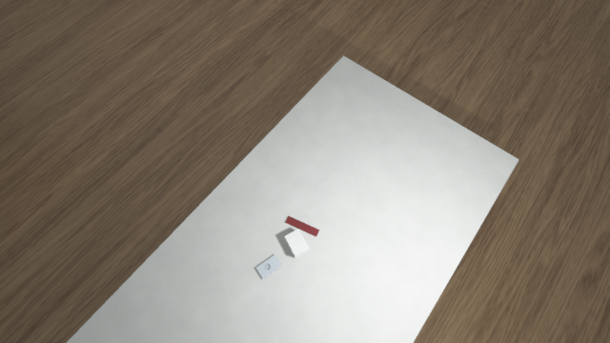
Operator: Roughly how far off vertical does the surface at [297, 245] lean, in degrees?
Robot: 89°
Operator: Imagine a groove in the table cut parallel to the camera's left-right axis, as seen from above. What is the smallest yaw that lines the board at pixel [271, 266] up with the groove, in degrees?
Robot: 35°
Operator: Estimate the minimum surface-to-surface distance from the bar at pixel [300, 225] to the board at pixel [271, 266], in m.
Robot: 0.095m
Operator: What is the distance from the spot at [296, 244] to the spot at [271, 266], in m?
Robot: 0.095m
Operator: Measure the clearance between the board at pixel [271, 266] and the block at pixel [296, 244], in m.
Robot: 0.041m
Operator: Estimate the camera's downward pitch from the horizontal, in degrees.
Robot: 66°
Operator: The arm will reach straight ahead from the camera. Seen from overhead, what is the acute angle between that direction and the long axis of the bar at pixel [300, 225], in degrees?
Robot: 66°
